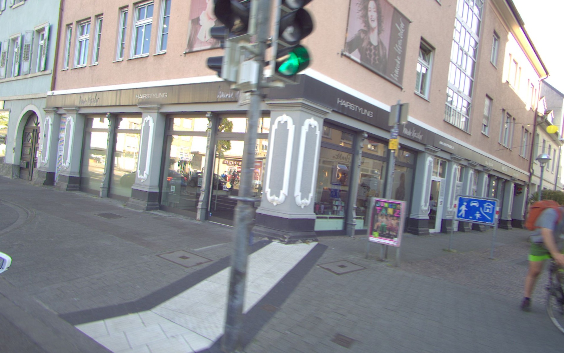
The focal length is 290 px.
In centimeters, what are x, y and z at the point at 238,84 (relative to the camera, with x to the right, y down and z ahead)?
(-39, -83, 252)

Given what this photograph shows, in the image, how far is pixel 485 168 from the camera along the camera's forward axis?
1503 centimetres

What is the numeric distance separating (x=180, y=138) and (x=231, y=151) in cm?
206

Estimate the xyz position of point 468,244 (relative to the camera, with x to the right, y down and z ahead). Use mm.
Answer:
(6287, 1947, 9816)

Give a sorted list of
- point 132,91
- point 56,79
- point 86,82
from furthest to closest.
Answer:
1. point 56,79
2. point 86,82
3. point 132,91

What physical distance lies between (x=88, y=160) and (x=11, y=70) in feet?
28.8

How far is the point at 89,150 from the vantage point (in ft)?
39.6

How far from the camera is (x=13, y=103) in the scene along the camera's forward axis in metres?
14.7

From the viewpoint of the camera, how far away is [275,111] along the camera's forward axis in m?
6.94

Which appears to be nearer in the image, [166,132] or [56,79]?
[166,132]

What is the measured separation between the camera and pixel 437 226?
40.2ft

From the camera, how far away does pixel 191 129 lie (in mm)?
10309

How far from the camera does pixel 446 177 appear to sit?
12.4 meters

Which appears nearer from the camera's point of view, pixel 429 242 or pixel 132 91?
pixel 429 242

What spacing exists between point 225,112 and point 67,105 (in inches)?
326

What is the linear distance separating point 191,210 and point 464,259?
7532 mm

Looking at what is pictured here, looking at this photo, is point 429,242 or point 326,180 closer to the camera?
point 429,242

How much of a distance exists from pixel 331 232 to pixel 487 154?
1169 cm

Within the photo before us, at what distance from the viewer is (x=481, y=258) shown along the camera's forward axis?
7581 millimetres

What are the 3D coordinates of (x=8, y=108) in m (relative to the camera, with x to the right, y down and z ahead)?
(-14.15, -3.73, 14.95)

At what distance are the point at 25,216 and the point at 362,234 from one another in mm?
8846

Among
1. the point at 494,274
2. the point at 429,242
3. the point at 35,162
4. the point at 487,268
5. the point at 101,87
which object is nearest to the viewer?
the point at 494,274

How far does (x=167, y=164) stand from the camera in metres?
9.64
